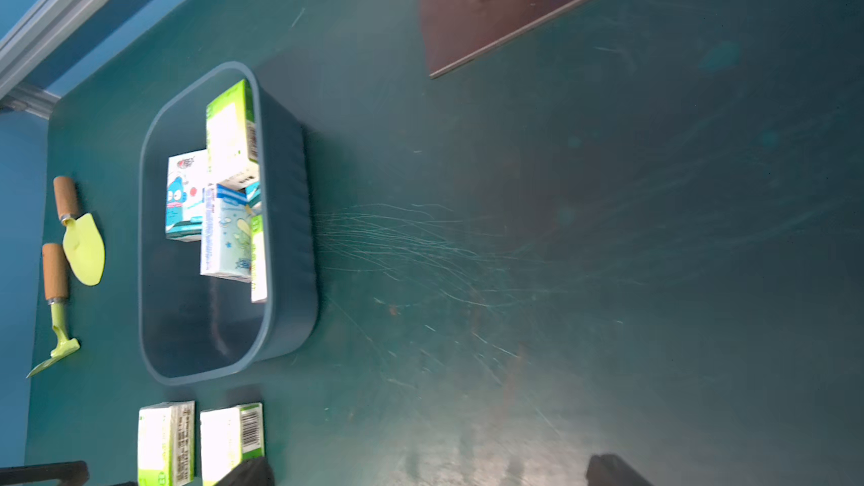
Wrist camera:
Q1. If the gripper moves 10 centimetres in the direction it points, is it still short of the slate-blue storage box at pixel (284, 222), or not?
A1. Yes.

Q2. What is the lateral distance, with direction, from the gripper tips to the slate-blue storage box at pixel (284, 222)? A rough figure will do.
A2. Left: 4 inches.

